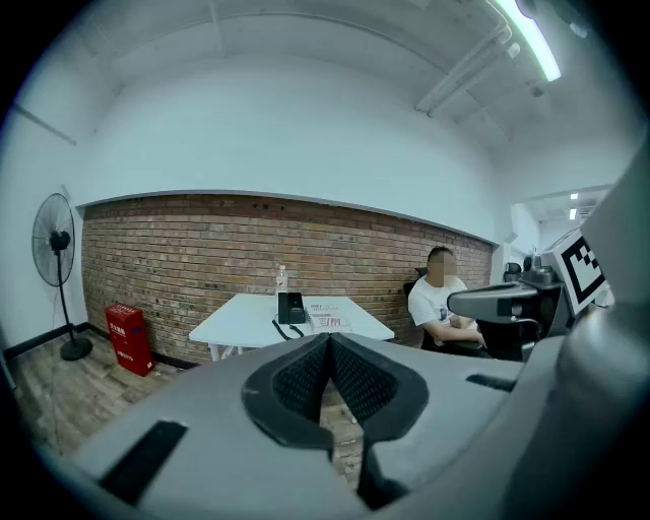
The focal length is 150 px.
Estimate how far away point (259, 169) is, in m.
0.878
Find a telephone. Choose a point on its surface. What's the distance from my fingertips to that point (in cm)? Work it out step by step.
Where the fingertips would meet: at (336, 329), depth ≈ 11.0 cm
Telephone: at (290, 309), depth ≈ 68.7 cm
Ahead = object depth - fingertip depth = 68.7 - 11.0 = 57.7 cm
Right of the fingertips ≈ -17.3 cm
Down from the fingertips ≈ 18.1 cm
Total distance = sqrt(ahead^2 + right^2 + down^2) = sqrt(57.7^2 + (-17.3)^2 + 18.1^2) = 62.9 cm
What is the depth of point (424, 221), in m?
1.239
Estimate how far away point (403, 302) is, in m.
1.322
